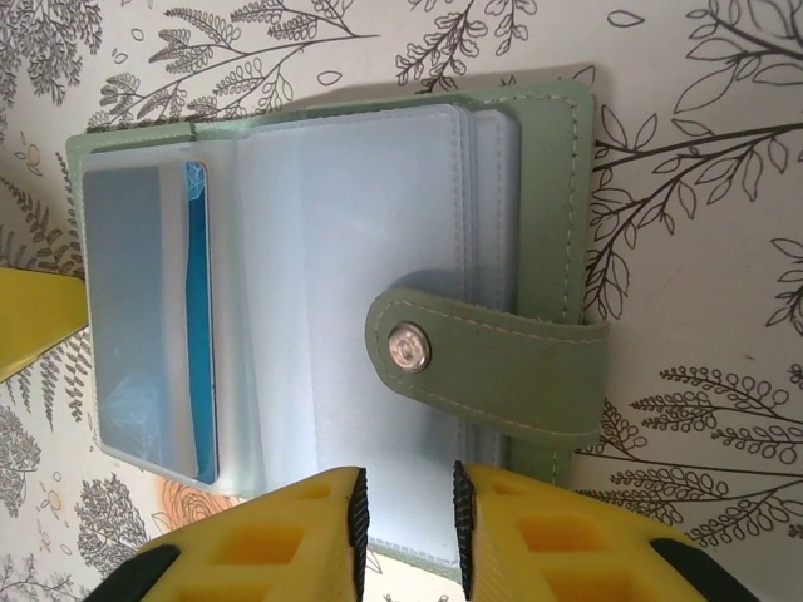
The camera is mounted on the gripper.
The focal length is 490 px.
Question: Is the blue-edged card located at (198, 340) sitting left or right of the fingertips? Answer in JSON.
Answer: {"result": "left"}

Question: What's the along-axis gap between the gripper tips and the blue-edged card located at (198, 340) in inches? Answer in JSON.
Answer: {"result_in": 1.7}

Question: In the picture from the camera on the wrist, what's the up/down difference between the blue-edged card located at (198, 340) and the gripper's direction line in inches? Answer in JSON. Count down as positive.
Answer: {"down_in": -0.3}

